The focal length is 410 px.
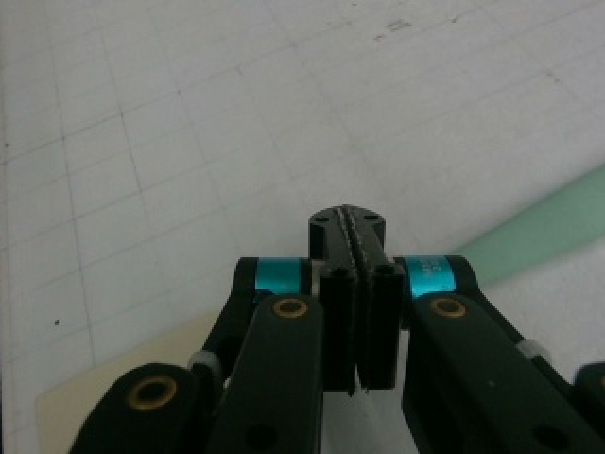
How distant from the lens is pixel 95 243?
0.131 metres

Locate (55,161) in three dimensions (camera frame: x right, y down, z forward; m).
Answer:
(-0.091, -0.024, 0.150)

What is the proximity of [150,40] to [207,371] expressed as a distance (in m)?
0.160

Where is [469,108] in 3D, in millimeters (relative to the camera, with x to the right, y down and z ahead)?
(56, -39, 136)

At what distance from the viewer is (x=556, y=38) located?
146 mm

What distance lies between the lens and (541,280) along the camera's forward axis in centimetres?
10.7

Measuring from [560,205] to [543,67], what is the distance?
0.055 meters

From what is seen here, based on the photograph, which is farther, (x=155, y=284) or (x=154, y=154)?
(x=154, y=154)

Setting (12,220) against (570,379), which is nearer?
(570,379)

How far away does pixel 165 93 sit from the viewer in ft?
0.522

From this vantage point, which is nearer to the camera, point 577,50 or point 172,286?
point 172,286

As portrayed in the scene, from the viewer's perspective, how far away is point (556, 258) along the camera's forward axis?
0.359 ft

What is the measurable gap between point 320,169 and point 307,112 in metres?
0.025

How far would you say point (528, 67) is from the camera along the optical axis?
14.1 cm

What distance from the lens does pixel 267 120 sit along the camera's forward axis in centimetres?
14.6

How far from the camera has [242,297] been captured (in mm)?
81

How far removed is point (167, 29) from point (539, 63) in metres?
0.148
